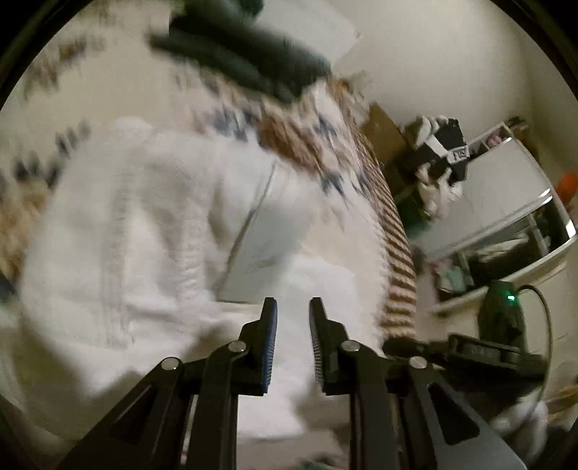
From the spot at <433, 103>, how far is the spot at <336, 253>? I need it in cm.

239.0 centimeters

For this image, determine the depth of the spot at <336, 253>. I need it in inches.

11.7 inches

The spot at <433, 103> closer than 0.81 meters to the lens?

No

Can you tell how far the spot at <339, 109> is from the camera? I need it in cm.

68.6 centimeters

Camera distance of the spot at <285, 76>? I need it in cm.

32.6 centimeters

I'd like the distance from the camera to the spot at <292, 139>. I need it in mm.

337 millimeters

